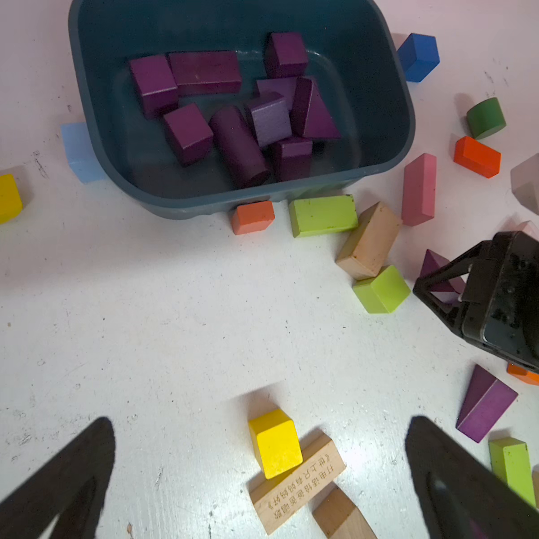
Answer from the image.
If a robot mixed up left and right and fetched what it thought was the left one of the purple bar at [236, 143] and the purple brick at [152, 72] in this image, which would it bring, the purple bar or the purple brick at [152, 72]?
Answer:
the purple bar
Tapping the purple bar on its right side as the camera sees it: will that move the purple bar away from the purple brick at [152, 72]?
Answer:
no
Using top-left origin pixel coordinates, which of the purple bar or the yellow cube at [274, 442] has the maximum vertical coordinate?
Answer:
the yellow cube
